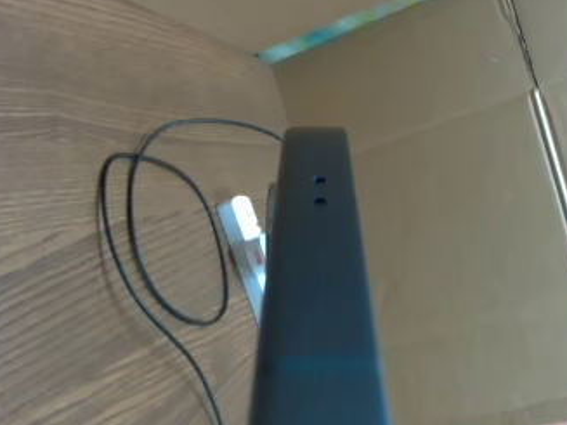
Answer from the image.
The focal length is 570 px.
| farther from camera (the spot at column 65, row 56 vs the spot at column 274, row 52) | the spot at column 274, row 52 |
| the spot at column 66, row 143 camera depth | 20.3 inches |
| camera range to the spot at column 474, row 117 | 39.5 inches |
